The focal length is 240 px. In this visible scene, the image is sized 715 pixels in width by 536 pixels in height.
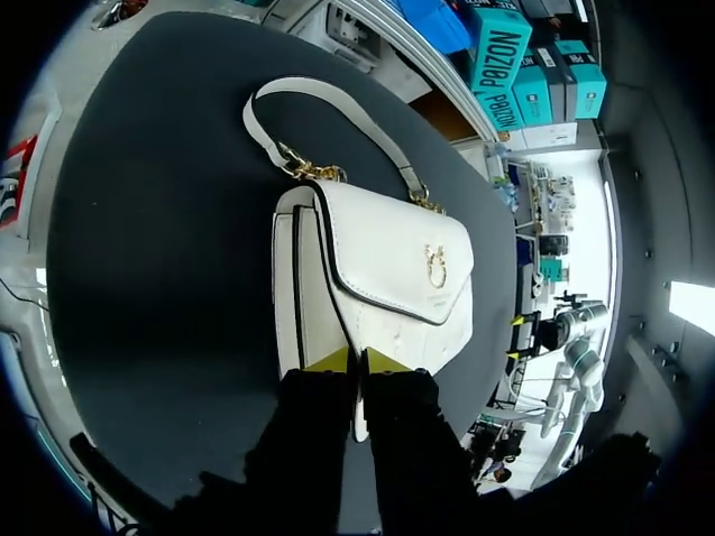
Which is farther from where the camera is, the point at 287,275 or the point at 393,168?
the point at 393,168

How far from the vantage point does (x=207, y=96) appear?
101mm

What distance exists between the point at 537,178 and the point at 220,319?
18.607 ft

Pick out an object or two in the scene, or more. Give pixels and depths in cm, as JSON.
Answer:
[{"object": "black cloth-covered table", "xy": [155, 223], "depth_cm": 9.0}]

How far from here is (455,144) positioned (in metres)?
1.061

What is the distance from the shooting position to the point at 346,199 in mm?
113

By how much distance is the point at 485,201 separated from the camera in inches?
19.29

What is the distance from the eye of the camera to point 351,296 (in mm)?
109

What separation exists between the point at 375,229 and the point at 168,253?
0.113 m

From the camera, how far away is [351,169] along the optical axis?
0.627 ft

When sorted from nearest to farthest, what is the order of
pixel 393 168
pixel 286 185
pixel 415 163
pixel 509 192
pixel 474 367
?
1. pixel 286 185
2. pixel 393 168
3. pixel 415 163
4. pixel 474 367
5. pixel 509 192

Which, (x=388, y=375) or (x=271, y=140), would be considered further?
(x=271, y=140)

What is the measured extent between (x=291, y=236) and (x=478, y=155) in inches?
167.22

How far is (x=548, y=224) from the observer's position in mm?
3766

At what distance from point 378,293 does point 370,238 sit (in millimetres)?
28

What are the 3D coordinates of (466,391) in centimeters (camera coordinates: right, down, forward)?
(23.7, 27.1, 42.8)

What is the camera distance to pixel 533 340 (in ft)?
1.703

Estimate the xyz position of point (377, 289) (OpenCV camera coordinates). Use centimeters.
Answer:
(1.0, 1.1, 11.9)
